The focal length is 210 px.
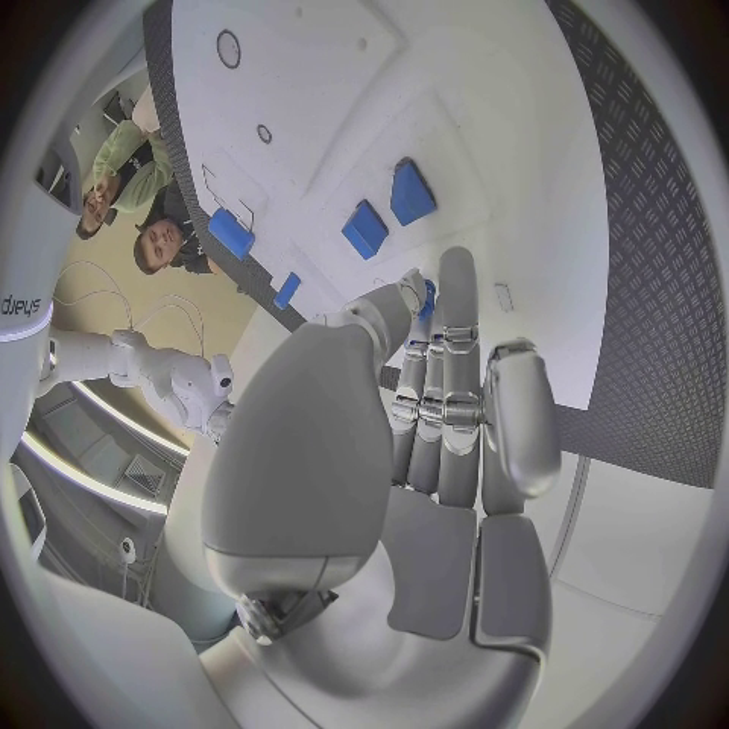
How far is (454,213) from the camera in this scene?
84mm

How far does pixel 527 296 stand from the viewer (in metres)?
0.099

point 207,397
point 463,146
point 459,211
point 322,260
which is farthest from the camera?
point 207,397

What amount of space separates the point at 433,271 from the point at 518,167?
0.076 m

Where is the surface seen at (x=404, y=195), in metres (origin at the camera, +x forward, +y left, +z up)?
(0.076, -0.015, 0.058)

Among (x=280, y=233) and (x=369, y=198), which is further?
(x=280, y=233)

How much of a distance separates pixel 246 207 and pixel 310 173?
0.273 feet

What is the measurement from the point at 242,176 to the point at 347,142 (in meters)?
0.122

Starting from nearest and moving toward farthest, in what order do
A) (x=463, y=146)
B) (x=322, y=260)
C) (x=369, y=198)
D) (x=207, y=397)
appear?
(x=463, y=146) → (x=369, y=198) → (x=322, y=260) → (x=207, y=397)

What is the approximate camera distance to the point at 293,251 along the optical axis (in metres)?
0.201

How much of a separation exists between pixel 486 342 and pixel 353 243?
4.79 inches

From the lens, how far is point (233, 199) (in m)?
0.149

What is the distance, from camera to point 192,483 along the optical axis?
0.921 metres

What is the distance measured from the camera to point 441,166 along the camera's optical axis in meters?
0.069

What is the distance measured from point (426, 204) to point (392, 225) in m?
0.030

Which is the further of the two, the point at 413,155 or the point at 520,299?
the point at 520,299

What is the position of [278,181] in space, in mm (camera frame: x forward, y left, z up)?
(126, 69, 114)

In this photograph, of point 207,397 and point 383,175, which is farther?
point 207,397

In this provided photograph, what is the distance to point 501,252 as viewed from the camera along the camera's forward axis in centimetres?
8.9

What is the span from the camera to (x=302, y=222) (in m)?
0.158

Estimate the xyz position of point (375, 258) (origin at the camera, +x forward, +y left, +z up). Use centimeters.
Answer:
(14.4, -0.5, 6.3)

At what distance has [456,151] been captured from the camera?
2.42 inches

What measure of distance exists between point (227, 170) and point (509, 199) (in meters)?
0.210
